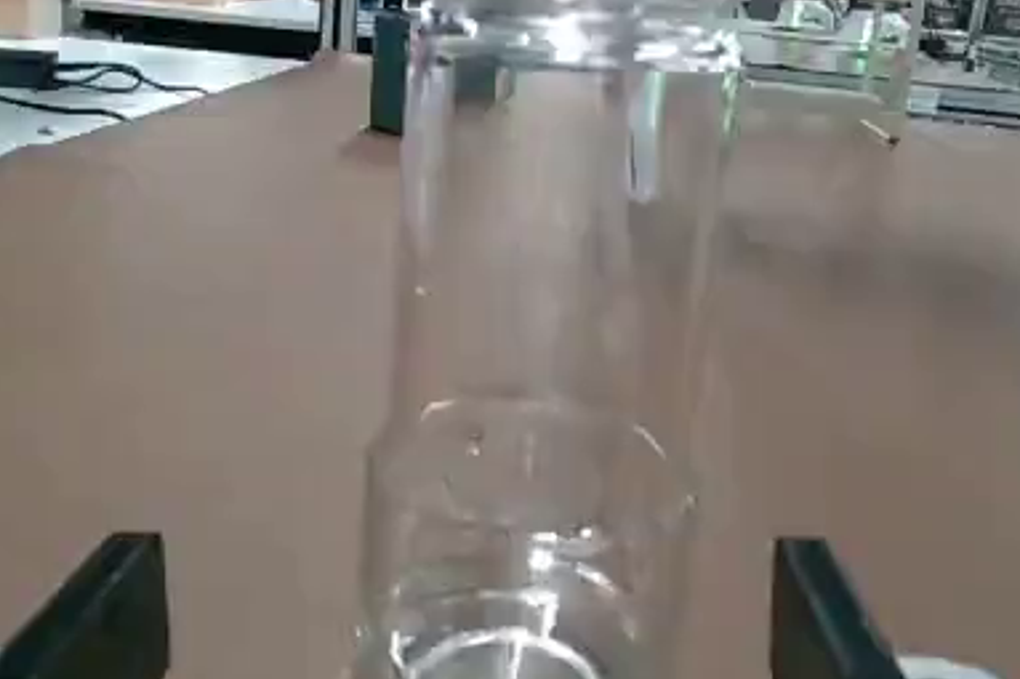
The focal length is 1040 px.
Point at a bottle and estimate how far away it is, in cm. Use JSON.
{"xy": [571, 59], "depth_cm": 14.4}
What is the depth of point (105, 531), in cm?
26.6
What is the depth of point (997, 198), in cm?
85.1
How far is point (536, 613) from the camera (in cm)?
16.9
